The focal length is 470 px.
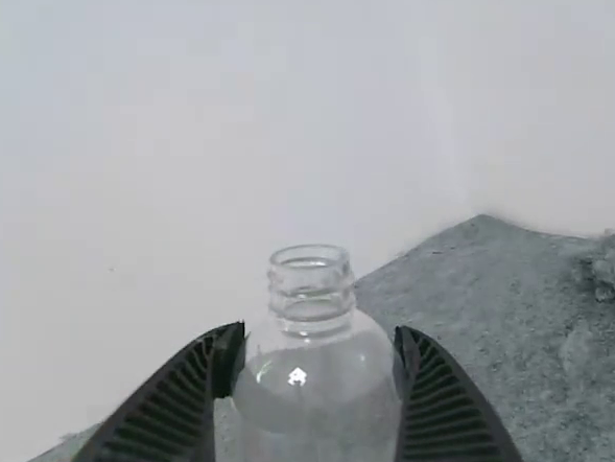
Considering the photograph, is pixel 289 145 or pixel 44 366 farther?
pixel 289 145

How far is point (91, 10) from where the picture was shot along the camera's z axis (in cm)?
41.9

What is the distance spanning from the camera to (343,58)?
21.09 inches

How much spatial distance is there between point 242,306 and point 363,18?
13.90 inches

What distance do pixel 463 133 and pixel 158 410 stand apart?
582 millimetres

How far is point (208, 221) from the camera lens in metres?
0.49

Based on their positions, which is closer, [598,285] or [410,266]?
[598,285]

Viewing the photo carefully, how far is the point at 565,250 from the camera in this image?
485 mm

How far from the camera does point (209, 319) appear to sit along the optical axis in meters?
0.50

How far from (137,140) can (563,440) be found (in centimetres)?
41.5

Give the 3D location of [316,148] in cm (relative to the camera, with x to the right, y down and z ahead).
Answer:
(1.1, -9.3, 53.6)

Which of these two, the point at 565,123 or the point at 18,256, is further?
the point at 565,123

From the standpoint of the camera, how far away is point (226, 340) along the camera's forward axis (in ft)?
0.38

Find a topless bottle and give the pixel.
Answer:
(310,390)

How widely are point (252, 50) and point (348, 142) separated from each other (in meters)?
0.15

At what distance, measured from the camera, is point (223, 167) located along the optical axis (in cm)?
49.0

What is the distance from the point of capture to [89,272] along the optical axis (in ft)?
1.46

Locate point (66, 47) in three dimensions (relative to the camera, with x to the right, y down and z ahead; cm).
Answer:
(-20.8, -15.8, 41.4)
